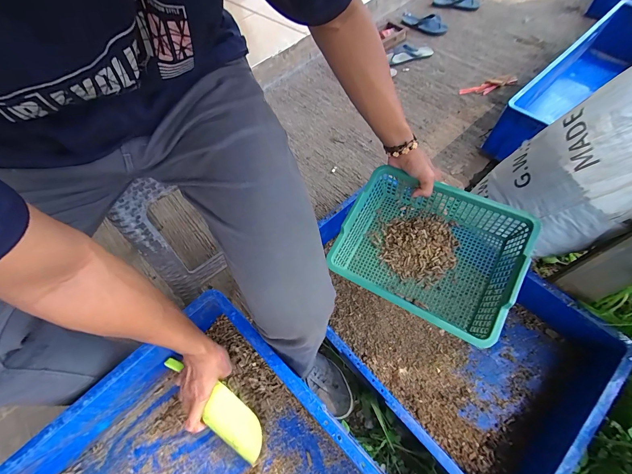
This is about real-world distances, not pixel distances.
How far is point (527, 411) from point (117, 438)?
84.9 centimetres

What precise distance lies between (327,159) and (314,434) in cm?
87.5

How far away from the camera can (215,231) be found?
1.152ft

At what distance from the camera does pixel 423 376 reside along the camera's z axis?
691 millimetres

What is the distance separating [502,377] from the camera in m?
0.68

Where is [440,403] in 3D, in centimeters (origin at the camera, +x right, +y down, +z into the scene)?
(28.5, 38.0, 65.9)

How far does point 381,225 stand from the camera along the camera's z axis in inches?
23.51

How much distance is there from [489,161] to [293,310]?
1024 mm

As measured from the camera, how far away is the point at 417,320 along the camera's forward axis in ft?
2.39

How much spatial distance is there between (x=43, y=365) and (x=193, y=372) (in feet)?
0.71

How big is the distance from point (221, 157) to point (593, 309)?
0.81 metres

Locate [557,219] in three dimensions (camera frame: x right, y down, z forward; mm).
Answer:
(501, -36, 599)

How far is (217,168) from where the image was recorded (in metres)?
0.33

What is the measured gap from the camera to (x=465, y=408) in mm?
655

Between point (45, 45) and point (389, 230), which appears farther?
point (389, 230)

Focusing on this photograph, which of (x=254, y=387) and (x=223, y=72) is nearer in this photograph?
(x=223, y=72)

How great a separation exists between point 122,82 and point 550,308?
2.981 ft

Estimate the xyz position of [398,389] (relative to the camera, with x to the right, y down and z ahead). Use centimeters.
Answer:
(19.4, 35.7, 67.4)

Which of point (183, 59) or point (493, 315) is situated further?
point (493, 315)

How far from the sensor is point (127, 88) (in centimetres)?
26.1

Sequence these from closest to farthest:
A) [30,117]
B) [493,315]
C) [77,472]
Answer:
1. [30,117]
2. [493,315]
3. [77,472]

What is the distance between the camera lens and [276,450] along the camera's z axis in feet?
1.61

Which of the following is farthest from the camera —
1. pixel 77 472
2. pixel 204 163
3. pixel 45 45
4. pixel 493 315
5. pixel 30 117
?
pixel 77 472
